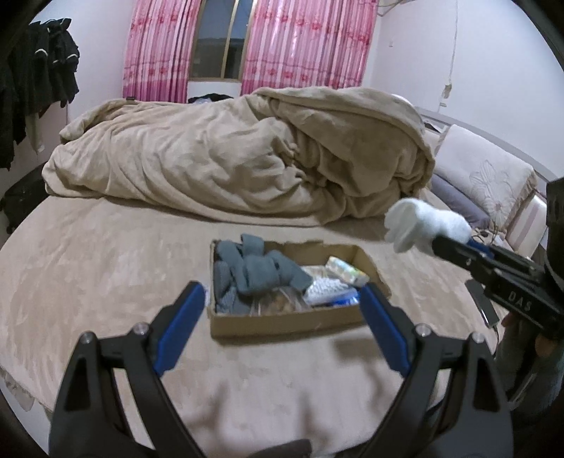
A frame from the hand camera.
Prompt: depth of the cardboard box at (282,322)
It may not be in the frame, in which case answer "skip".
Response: 0.241 m

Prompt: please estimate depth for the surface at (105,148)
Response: 0.394 m

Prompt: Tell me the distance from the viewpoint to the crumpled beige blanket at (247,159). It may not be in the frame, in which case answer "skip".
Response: 0.415 m

